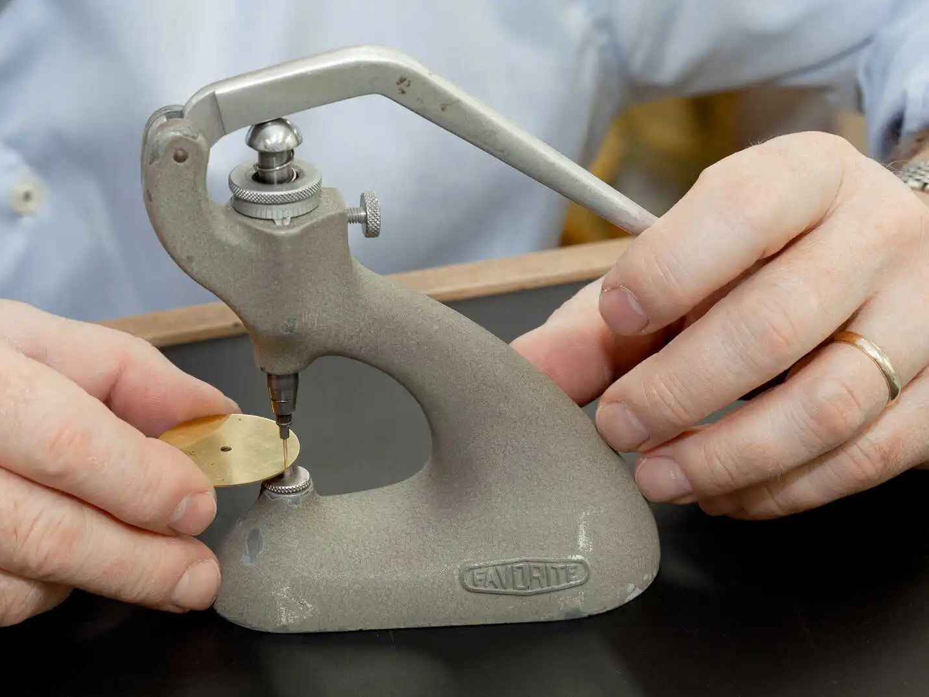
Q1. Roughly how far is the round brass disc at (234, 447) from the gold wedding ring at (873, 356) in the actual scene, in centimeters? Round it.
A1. Somewhere around 16 centimeters.

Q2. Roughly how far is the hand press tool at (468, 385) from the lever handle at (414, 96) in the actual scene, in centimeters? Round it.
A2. Somewhere around 7 centimeters.

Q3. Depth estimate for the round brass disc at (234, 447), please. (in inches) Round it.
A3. Approximately 16 inches.

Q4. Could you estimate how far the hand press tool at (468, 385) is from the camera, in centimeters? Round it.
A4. 39 centimeters, roughly.

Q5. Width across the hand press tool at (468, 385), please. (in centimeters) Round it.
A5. Roughly 13 centimeters.

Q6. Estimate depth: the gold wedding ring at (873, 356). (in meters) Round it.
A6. Estimated at 0.39 meters.

